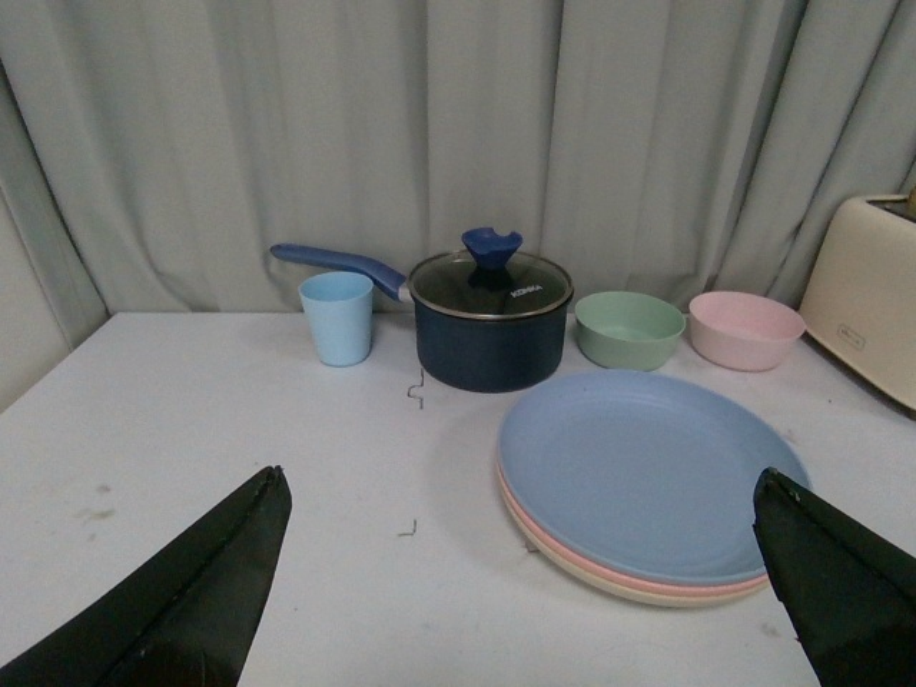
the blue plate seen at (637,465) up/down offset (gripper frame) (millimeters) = 244 down
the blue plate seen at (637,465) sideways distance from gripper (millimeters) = 138 to the right
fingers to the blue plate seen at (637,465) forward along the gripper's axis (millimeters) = 279
